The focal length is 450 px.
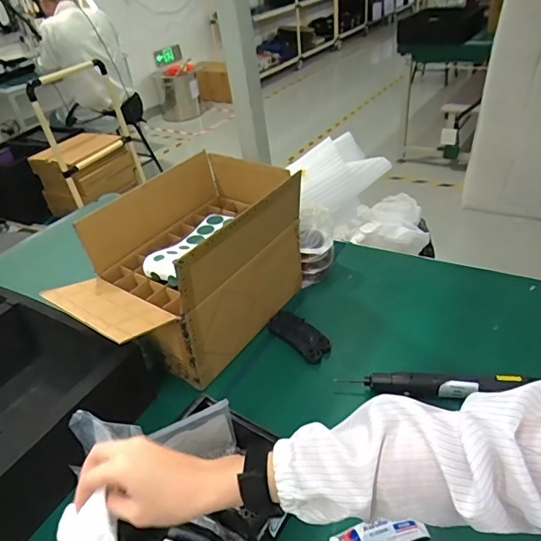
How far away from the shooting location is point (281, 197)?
737 mm

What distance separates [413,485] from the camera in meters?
0.364

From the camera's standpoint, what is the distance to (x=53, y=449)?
22.78 inches

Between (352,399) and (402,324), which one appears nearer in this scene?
(352,399)

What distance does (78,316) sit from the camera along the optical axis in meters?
0.601

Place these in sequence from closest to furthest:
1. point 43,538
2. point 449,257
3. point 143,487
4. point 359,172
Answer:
point 143,487, point 43,538, point 359,172, point 449,257

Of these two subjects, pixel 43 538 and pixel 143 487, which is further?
pixel 43 538

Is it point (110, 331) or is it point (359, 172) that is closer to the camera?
point (110, 331)

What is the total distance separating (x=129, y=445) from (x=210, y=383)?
30.6 centimetres

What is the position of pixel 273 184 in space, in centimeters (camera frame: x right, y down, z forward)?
(0.5, -15.4, 80.9)

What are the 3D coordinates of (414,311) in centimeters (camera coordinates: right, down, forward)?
(26.3, 7.6, 83.1)

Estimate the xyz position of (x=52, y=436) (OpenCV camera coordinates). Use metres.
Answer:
(-0.276, 0.210, 0.576)

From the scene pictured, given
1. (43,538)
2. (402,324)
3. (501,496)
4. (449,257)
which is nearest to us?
(501,496)

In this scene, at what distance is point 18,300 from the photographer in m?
0.778

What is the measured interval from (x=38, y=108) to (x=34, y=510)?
6.709ft

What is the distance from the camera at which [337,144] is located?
114.2 centimetres

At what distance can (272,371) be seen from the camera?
29.31 inches

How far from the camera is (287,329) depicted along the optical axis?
2.638ft

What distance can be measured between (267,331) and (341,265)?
0.236m

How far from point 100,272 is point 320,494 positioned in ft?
1.694

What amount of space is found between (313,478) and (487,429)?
0.457ft

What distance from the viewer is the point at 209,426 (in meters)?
0.587

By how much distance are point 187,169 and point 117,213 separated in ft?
0.578
